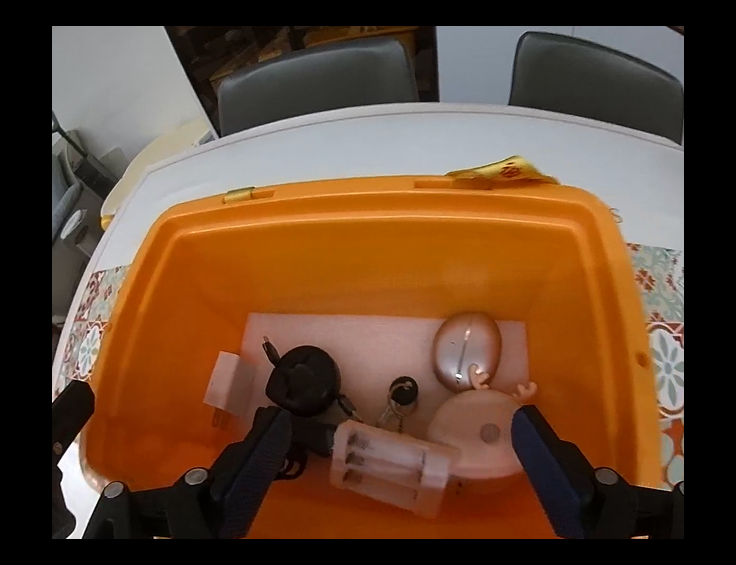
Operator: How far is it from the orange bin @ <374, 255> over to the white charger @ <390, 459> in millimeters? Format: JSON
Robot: {"value_mm": 128}
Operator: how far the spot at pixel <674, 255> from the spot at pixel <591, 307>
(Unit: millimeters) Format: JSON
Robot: {"value_mm": 300}
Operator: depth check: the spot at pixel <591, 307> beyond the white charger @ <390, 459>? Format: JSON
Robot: {"value": false}
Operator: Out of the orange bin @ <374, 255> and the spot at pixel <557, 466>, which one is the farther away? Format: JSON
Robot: {"value": "orange bin @ <374, 255>"}
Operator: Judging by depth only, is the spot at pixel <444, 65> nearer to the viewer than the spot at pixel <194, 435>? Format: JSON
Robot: {"value": false}
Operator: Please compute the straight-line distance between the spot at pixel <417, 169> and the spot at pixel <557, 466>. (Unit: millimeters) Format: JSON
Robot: {"value_mm": 381}
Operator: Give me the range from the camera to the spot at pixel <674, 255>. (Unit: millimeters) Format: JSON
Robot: {"value_mm": 262}
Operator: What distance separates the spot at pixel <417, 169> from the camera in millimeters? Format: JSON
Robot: {"value_mm": 393}
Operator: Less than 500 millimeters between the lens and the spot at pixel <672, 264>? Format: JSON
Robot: {"value": true}
